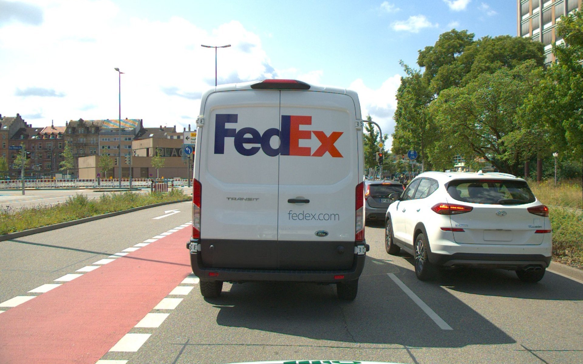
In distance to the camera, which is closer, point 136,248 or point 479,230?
point 479,230

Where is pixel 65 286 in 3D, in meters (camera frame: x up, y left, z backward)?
(-1.41, 3.18, -6.75)

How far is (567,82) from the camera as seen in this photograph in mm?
19010

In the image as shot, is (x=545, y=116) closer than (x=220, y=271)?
No

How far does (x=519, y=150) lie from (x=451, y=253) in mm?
31467

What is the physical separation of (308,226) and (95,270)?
4372 mm

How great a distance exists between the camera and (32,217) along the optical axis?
533 inches

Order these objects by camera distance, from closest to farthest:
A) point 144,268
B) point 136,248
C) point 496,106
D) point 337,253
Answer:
point 337,253 → point 144,268 → point 136,248 → point 496,106

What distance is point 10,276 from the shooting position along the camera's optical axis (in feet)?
24.1

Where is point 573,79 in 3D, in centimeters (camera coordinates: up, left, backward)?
(346, -1010, -1786)

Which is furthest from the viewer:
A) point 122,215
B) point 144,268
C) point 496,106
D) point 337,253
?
point 496,106

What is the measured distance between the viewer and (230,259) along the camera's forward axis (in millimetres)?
5264

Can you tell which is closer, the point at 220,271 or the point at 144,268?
the point at 220,271

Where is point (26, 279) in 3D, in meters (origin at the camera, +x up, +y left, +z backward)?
(-1.40, 3.94, -7.16)

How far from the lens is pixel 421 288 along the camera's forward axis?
6965 mm

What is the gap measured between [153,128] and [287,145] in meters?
31.2

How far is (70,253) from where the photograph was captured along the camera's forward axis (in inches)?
378

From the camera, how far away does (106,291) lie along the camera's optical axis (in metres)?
6.42

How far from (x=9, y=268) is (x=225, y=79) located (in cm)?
529

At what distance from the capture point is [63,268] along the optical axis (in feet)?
26.4

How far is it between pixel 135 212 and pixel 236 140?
15653 mm

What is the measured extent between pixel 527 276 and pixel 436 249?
1.71 meters

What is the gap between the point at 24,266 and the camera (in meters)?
8.16
